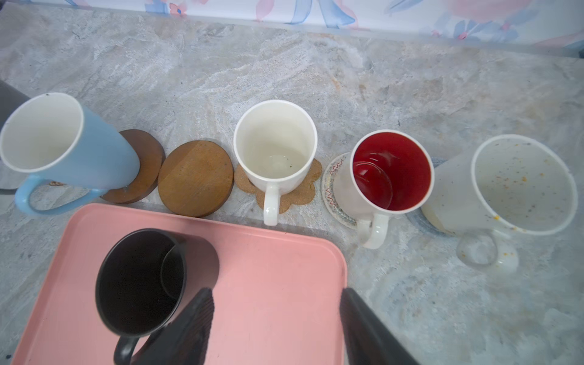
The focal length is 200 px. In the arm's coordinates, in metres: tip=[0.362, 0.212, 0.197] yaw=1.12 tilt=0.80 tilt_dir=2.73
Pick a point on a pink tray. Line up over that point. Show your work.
Pink tray: pixel (280, 284)
Going straight down, the gripper lands at: (280, 273)
Error right in the image ≈ 0.001 m
Error up in the image ≈ -0.013 m
Image right, in the arm's axes = (cos(yaw), sin(yaw)) = (cos(1.12), sin(1.12)) = (0.436, 0.900)
Image up, in the arm's axes = (-sin(yaw), cos(yaw)) = (-0.900, 0.436)
Move = error right * image right + error up * image up = 0.001 * (0.436, 0.900) + (-0.013) * (-0.900, 0.436) = (0.012, -0.005) m
Goal = tip + move = (0.362, 0.212) + (0.012, -0.005) = (0.374, 0.207) m
Distance to move = sqrt(0.012^2 + (-0.005)^2) = 0.013 m
Lined up already (within 0.02 m)? 0.013 < 0.02, so yes
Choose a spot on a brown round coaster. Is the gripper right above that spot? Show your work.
Brown round coaster: pixel (195, 178)
Going straight down, the gripper lands at: (280, 273)
Error right in the image ≈ -0.119 m
Error up in the image ≈ 0.120 m
Image right, in the arm's axes = (cos(yaw), sin(yaw)) = (cos(1.12), sin(1.12)) = (0.436, 0.900)
Image up, in the arm's axes = (-sin(yaw), cos(yaw)) = (-0.900, 0.436)
Move = error right * image right + error up * image up = -0.119 * (0.436, 0.900) + 0.120 * (-0.900, 0.436) = (-0.160, -0.055) m
Goal = tip + move = (0.362, 0.212) + (-0.160, -0.055) = (0.202, 0.157) m
Distance to move = sqrt((-0.160)^2 + (-0.055)^2) = 0.169 m
Lined up (within 0.02 m)? 0.169 >= 0.02, so no
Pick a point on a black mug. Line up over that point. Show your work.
Black mug: pixel (157, 268)
Going straight down, the gripper lands at: (280, 273)
Error right in the image ≈ -0.153 m
Error up in the image ≈ 0.008 m
Image right, in the arm's axes = (cos(yaw), sin(yaw)) = (cos(1.12), sin(1.12)) = (0.436, 0.900)
Image up, in the arm's axes = (-sin(yaw), cos(yaw)) = (-0.900, 0.436)
Move = error right * image right + error up * image up = -0.153 * (0.436, 0.900) + 0.008 * (-0.900, 0.436) = (-0.074, -0.134) m
Goal = tip + move = (0.362, 0.212) + (-0.074, -0.134) = (0.288, 0.078) m
Distance to move = sqrt((-0.074)^2 + (-0.134)^2) = 0.153 m
Lined up already (within 0.02 m)? 0.153 >= 0.02, so no
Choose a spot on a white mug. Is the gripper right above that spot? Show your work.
White mug: pixel (505, 192)
Going straight down, the gripper lands at: (280, 273)
Error right in the image ≈ 0.263 m
Error up in the image ≈ 0.082 m
Image right, in the arm's axes = (cos(yaw), sin(yaw)) = (cos(1.12), sin(1.12)) = (0.436, 0.900)
Image up, in the arm's axes = (-sin(yaw), cos(yaw)) = (-0.900, 0.436)
Move = error right * image right + error up * image up = 0.263 * (0.436, 0.900) + 0.082 * (-0.900, 0.436) = (0.041, 0.272) m
Goal = tip + move = (0.362, 0.212) + (0.041, 0.272) = (0.403, 0.484) m
Distance to move = sqrt(0.041^2 + 0.272^2) = 0.275 m
Lined up (within 0.02 m)? 0.275 >= 0.02, so no
